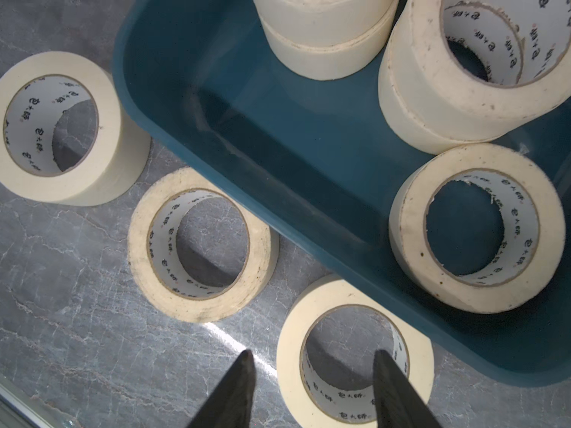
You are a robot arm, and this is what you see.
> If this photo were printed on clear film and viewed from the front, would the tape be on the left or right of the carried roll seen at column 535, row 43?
Left.
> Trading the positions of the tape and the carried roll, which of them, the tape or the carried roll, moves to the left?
The carried roll.
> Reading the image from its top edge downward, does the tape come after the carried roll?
Yes.
